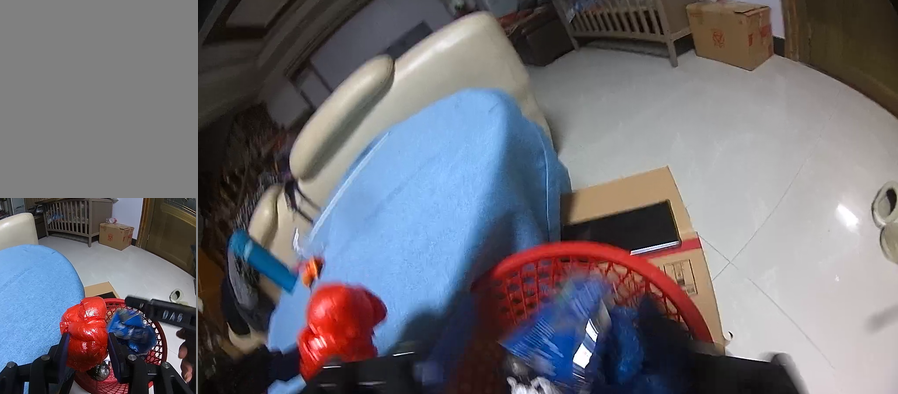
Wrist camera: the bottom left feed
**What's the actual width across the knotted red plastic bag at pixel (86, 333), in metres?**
0.036 m.

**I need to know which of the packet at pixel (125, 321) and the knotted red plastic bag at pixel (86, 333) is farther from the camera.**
The packet.

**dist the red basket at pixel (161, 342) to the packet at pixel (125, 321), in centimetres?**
12.2 cm.

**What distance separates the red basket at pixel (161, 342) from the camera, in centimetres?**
23.0 cm.

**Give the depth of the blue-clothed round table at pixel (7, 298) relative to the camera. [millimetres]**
247 mm.

